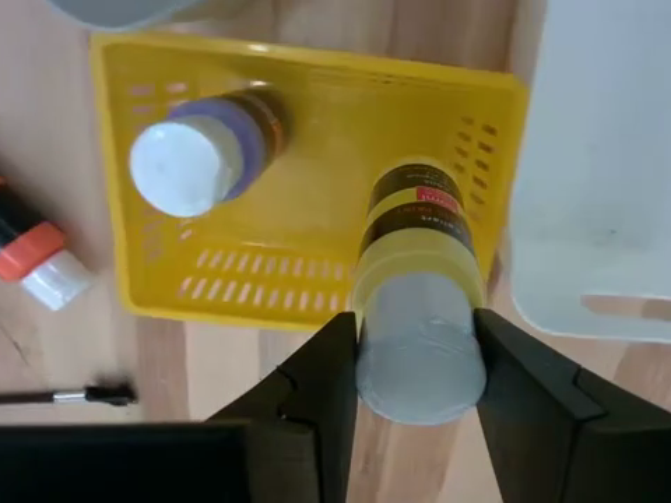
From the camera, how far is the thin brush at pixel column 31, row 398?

30.6 centimeters

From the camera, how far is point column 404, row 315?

9.2 centimeters

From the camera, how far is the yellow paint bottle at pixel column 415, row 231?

11.4 centimeters

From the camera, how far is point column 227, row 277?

22.5 centimeters

